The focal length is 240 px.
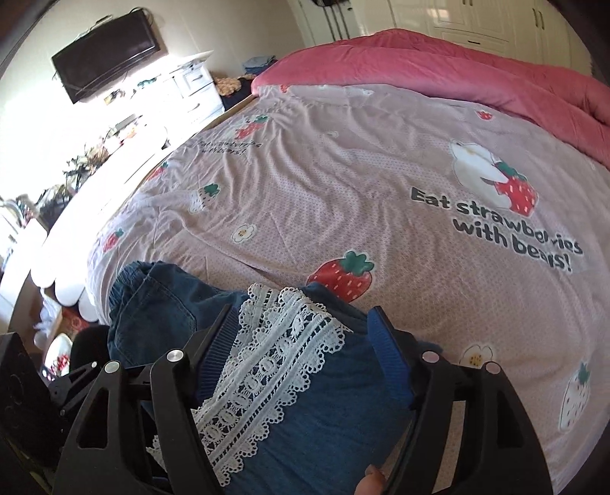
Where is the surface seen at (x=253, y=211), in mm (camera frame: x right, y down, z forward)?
(-71, -56, 328)

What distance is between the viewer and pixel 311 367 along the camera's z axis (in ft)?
0.471

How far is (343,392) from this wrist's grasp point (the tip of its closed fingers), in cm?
7.2

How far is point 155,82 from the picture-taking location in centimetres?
99.1

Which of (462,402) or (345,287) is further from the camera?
(345,287)

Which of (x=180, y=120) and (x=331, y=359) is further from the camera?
(x=180, y=120)

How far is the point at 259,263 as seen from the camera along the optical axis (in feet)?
0.861

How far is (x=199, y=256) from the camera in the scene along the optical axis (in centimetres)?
30.5

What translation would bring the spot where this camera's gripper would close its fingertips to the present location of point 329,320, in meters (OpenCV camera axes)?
(0.016, 0.008, 0.018)

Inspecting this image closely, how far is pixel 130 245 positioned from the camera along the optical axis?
373 mm

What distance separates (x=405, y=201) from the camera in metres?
0.258

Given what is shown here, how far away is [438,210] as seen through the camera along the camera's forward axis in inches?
9.28

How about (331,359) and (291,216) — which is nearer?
(331,359)

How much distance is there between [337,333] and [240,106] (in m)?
0.920

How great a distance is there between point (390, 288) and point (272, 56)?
2.495m

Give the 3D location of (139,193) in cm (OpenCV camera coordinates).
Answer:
(-42.5, -15.1, 48.7)

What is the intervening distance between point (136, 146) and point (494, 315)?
1.672m

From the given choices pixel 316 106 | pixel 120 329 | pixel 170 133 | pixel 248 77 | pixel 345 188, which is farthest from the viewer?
pixel 248 77

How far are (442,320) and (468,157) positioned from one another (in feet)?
0.822

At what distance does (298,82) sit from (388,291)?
28.00 inches

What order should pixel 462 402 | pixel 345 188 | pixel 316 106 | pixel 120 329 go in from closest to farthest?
1. pixel 462 402
2. pixel 120 329
3. pixel 345 188
4. pixel 316 106

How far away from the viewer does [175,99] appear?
3.711ft

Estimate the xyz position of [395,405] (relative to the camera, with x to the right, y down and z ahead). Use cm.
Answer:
(6.4, 10.8, 12.8)

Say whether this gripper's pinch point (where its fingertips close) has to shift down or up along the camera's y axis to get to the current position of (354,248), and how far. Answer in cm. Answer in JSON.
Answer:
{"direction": "up", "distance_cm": 3.9}

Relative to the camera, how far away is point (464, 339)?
5.97 inches

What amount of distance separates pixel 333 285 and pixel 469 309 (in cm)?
13.5

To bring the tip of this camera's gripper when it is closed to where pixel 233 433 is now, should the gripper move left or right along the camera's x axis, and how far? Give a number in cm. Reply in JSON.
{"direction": "left", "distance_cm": 5.7}
